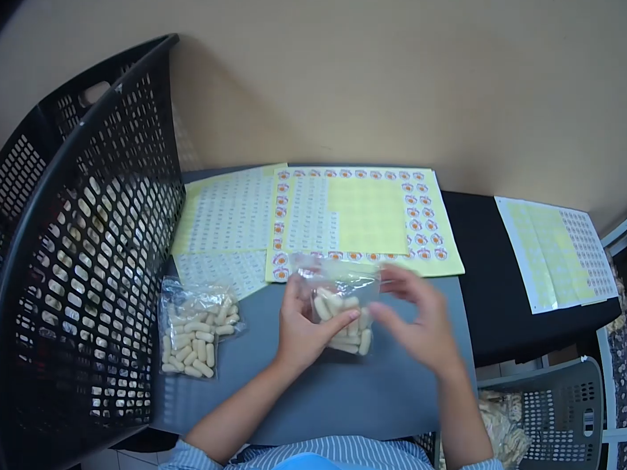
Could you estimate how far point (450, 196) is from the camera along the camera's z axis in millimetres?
631

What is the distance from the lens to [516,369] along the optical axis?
117.2 cm

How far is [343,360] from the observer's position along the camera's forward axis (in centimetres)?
35.3

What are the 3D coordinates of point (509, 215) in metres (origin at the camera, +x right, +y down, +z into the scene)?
(0.499, -0.063, 0.572)

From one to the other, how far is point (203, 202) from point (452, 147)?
0.547m

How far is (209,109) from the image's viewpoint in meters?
0.427

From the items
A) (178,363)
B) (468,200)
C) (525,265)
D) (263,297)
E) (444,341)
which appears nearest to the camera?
(444,341)

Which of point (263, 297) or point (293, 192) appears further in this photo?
point (293, 192)

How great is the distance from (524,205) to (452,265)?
0.417 m

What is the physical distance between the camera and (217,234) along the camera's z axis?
0.467m

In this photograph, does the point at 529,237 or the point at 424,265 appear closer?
the point at 424,265

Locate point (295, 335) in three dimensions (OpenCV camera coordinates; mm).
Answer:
(-21, 109, 285)

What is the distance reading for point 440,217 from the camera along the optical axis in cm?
47.2

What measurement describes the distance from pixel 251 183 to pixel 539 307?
68.0cm

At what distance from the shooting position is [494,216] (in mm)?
579

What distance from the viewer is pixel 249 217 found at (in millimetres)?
481

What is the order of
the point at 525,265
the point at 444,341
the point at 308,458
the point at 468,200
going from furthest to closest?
the point at 468,200 > the point at 525,265 > the point at 444,341 > the point at 308,458

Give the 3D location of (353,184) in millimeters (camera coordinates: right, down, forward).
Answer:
(74, -97, 515)

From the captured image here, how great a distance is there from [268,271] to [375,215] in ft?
0.683

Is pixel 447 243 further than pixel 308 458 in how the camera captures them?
Yes

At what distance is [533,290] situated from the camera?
0.462 meters

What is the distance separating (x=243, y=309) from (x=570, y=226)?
3.030 ft

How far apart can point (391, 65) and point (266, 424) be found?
0.667 m
